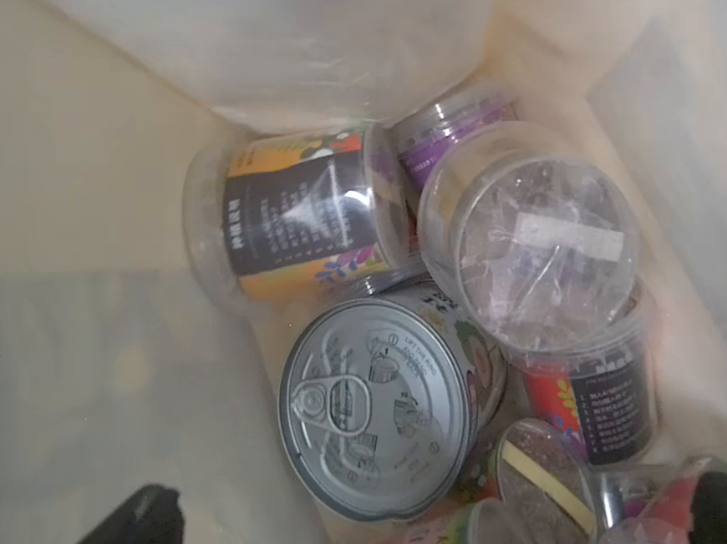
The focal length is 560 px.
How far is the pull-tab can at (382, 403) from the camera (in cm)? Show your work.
True size: about 8.2 cm
Edge pixels: (302, 483), (462, 324)
Size in the image = sqrt((462 - 302)^2 + (483 - 324)^2) = 226 px
Depth = focal length * true size / size in the image = 560 * 8.2 / 226 = 20.3 cm
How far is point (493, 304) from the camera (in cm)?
19.5
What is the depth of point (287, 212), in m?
0.209
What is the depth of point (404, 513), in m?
0.204
